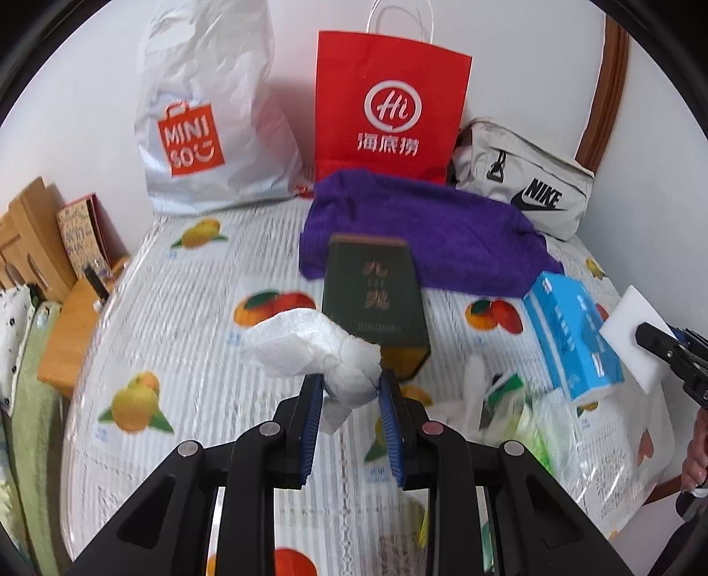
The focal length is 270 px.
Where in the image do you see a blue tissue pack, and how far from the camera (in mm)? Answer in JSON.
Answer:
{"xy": [571, 328], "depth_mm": 219}

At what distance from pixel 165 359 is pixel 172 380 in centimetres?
2.7

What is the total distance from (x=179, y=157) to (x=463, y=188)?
1.585 ft

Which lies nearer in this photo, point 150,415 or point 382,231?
point 150,415

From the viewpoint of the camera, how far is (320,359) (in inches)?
4.85

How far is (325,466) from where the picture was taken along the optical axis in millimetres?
180

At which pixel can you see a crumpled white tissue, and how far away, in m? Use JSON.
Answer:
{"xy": [310, 350], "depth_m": 0.123}

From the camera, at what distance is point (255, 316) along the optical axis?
0.260 meters

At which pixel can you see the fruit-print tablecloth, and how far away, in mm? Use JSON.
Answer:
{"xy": [186, 355], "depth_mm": 224}

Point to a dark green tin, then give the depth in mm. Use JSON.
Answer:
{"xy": [374, 297], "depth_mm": 205}

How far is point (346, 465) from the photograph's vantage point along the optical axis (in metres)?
0.182

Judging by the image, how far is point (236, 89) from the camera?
0.218m

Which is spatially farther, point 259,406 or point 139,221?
point 139,221

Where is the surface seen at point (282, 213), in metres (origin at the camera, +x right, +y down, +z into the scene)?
(-0.099, -0.138, 0.373)

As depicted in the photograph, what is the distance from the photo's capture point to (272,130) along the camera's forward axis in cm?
29.9

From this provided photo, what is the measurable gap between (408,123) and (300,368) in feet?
1.288

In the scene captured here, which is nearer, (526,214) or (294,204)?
(294,204)

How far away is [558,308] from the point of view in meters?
0.240

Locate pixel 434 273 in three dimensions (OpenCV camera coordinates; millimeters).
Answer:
(93, -38, 287)

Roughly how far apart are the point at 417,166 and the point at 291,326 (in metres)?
0.392

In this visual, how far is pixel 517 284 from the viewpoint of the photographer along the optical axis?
29.3 cm
